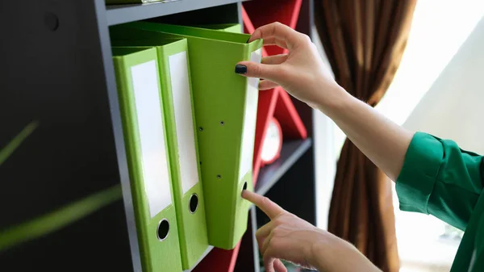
dist the green lever arch file @ x=222, y=123 to the surface at x=21, y=82:
28.3 centimeters
camera-to-green lever arch file @ x=222, y=123 distance:
96.9 centimeters
viewer distance to the white label on binder @ x=152, y=136:
86.5 centimeters
camera range to the surface at x=58, y=23:
77.7 centimeters
sensor-to-surface at x=21, y=82 distance:
82.5 centimeters
distance the surface at x=58, y=23 to the white label on binder @ x=152, y=136:
18.4 centimeters
3D distance between the surface at x=93, y=198 and the surface at x=114, y=203:
2.9 centimeters
the surface at x=114, y=203 range from camera:
82.3 centimeters
